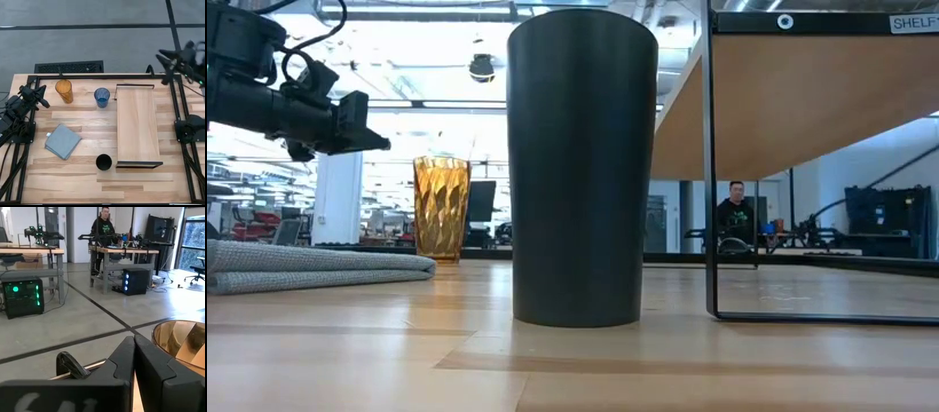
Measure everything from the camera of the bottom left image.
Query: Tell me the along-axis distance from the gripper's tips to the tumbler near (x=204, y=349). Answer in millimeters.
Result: ~79 millimeters.
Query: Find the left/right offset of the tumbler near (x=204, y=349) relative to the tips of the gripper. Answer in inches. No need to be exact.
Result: 3 inches to the right.
